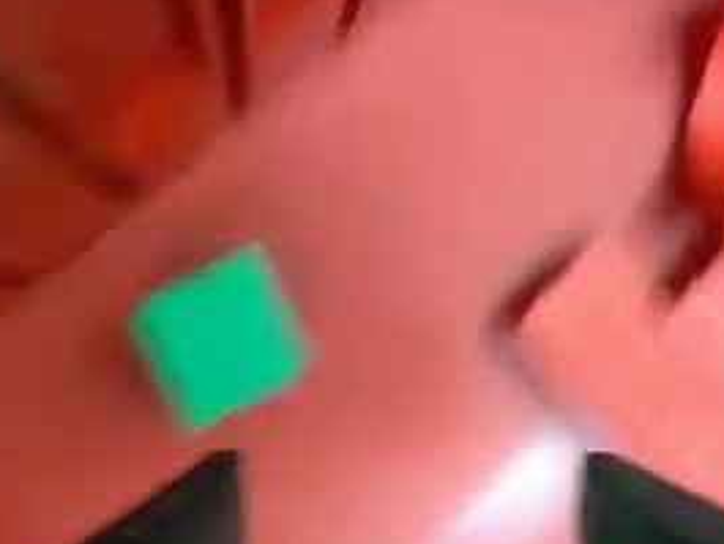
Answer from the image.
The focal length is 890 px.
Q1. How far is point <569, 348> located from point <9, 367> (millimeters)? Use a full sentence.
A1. As the crow flies, point <569, 348> to point <9, 367> is 143 mm.

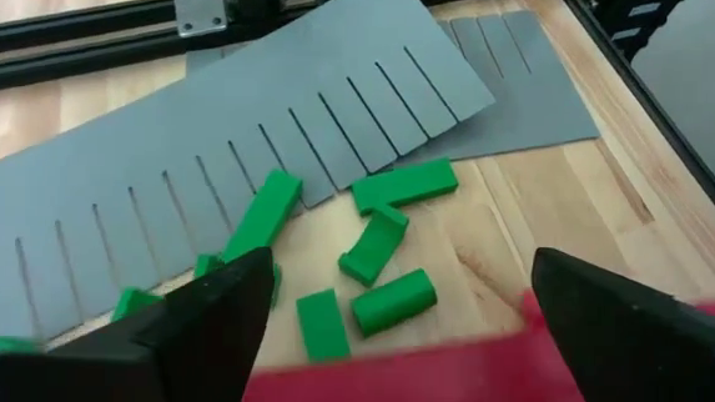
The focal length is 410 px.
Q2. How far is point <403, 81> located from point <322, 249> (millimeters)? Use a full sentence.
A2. As the crow flies, point <403, 81> to point <322, 249> is 176 mm.

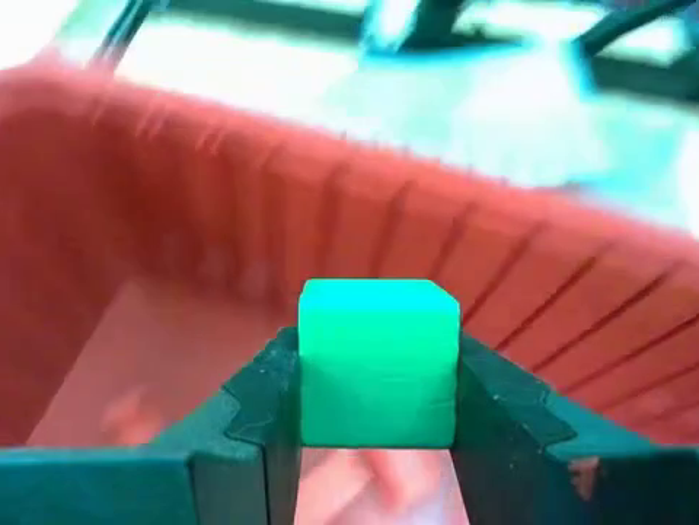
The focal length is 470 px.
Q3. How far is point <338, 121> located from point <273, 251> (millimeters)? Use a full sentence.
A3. As the crow flies, point <338, 121> to point <273, 251> is 234 mm.

